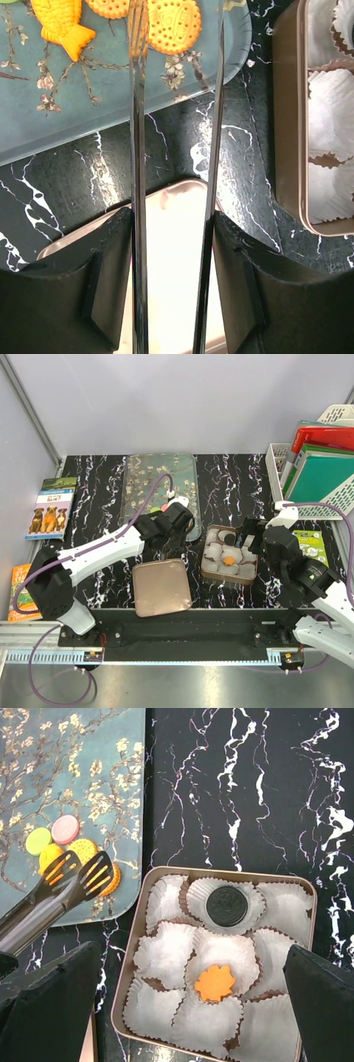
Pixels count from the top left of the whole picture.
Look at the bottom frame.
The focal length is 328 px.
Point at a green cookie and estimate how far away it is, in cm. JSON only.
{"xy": [37, 840], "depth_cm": 48.4}
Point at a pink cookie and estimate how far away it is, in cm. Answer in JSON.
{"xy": [66, 829], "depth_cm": 47.7}
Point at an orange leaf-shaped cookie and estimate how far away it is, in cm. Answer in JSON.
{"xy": [215, 983], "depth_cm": 34.4}
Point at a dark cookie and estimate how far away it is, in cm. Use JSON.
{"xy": [227, 907], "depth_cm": 37.2}
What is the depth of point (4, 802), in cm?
54.3
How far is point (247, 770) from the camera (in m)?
0.437
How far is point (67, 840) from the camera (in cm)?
47.1
